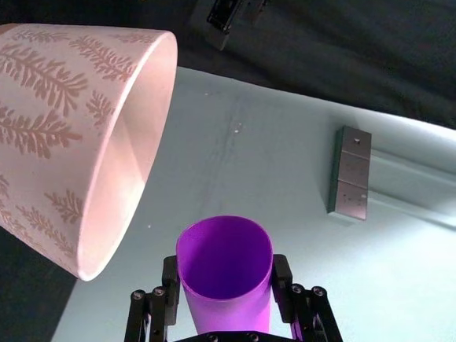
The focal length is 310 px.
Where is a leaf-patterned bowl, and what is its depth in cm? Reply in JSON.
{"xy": [46, 122], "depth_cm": 11.0}
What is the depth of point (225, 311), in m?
0.141
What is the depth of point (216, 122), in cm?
87.9
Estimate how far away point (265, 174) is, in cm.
83.8
